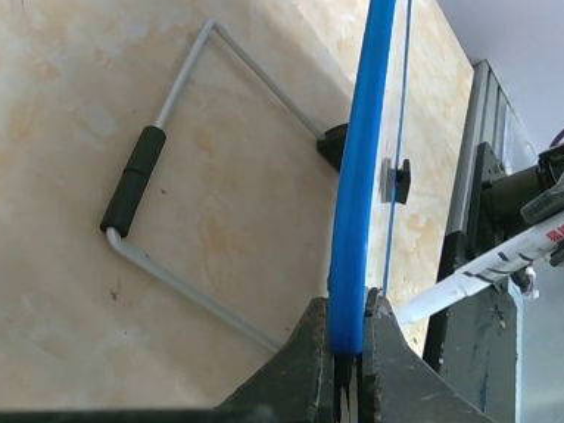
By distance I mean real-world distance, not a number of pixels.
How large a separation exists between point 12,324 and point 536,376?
19.68 inches

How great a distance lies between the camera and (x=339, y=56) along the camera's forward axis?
0.439 m

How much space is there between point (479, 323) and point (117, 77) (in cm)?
34.9

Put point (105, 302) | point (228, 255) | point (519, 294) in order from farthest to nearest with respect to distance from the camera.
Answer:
1. point (519, 294)
2. point (228, 255)
3. point (105, 302)

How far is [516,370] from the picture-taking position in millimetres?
491

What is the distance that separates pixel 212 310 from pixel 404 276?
0.624ft

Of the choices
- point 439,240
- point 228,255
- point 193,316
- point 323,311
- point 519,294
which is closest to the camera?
point 323,311

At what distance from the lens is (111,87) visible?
25.3 cm

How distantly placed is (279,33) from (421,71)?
9.67 inches

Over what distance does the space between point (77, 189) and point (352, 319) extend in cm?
15.5

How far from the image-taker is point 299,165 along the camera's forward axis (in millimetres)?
346

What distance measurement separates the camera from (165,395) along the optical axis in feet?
0.723

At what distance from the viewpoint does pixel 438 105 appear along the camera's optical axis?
0.585m

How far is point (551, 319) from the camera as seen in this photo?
25.29 inches

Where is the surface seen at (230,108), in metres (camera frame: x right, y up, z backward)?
(-0.026, 0.054, -0.311)

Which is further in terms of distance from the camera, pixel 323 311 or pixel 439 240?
pixel 439 240

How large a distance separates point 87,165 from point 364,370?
0.554ft

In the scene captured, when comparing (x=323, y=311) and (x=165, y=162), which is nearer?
(x=323, y=311)

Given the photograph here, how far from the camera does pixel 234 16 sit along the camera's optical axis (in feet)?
1.132

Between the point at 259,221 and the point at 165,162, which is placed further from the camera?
the point at 259,221

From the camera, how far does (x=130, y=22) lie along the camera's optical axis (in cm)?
27.6

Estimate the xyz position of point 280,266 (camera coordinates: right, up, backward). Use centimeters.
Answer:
(0.0, -2.8, -30.0)

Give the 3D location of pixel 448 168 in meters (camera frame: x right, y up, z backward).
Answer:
(0.162, 0.042, -0.548)
